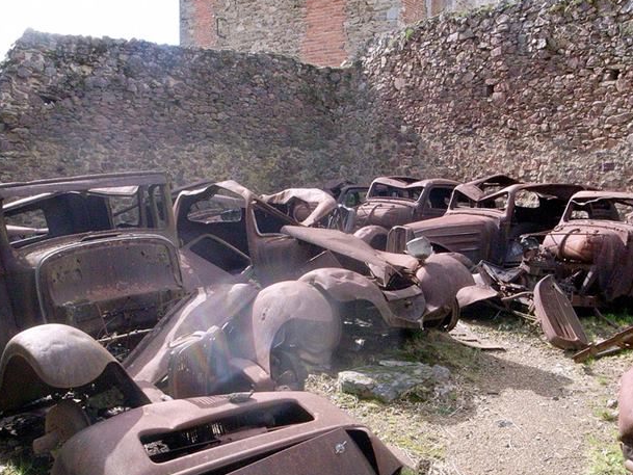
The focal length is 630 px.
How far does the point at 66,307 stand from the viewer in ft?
13.4

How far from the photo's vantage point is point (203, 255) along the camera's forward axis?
6608 mm

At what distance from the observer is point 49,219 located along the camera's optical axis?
578cm

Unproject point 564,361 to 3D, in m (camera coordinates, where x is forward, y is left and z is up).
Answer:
(5.60, -2.25, -1.12)

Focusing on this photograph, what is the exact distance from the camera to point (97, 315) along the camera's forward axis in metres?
4.24

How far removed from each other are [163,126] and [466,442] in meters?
10.8

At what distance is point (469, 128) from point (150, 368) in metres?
11.0

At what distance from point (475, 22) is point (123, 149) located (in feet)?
24.9

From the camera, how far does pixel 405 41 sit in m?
14.5

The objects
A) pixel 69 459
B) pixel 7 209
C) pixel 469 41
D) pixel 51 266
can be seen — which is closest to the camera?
pixel 69 459

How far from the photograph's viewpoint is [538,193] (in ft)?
28.5

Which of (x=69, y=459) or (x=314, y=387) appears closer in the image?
(x=69, y=459)

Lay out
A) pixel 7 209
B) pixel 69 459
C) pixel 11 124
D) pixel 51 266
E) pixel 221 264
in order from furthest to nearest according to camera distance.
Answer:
pixel 11 124 → pixel 221 264 → pixel 7 209 → pixel 51 266 → pixel 69 459

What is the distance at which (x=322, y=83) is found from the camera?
16.0 metres

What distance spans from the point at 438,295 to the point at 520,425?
1661 mm

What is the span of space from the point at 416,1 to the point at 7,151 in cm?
1192

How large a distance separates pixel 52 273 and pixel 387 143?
1168cm

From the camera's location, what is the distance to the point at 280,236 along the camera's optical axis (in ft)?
20.8

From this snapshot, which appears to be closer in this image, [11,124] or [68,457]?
[68,457]

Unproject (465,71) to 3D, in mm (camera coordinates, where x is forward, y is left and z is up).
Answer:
(13343, -3137, 3498)

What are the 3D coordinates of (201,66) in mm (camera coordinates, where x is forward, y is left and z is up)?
(13757, 2481, 3685)

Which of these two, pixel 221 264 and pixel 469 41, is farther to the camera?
pixel 469 41

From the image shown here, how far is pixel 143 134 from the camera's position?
12.9 metres
